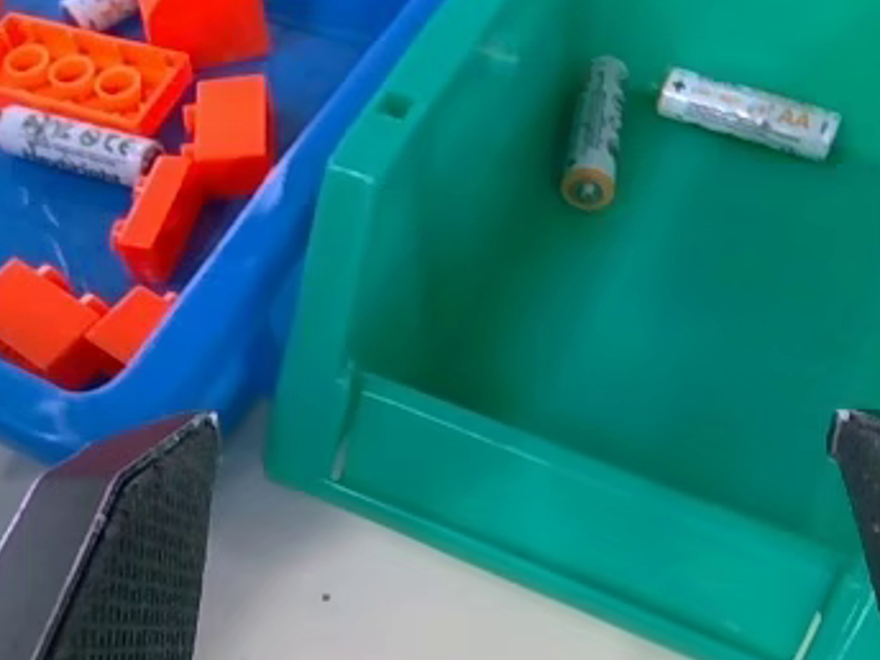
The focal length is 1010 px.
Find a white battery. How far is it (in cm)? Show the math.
Location: (763, 118)
Opposite edges: (660, 90), (833, 138)
Size in pixels = √((833 − 660)² + (138 − 90)²) = 180 px
Physical size ≈ 5.0 cm
Distance from the camera = focal length × physical size ÷ size in pixels = 1010 × 5.0 ÷ 180 = 28.1 cm
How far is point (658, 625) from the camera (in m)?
0.20
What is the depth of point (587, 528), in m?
0.20
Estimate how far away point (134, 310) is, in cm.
24.1
